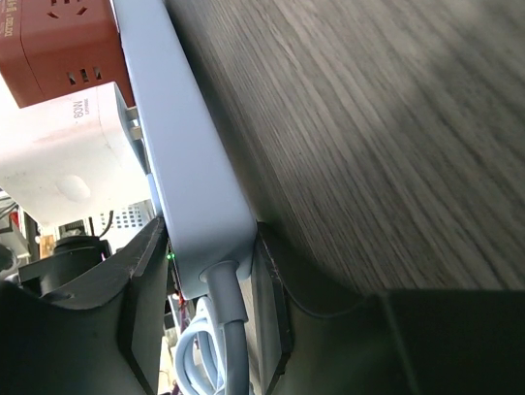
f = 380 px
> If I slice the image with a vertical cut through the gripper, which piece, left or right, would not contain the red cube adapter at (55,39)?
Right
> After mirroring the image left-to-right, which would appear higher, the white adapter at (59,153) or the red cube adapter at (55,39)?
The red cube adapter
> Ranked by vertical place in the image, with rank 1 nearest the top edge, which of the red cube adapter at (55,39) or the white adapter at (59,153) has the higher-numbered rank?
The white adapter
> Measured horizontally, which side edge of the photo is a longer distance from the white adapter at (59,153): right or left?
Right
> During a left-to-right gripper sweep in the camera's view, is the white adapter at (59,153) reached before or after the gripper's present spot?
Before
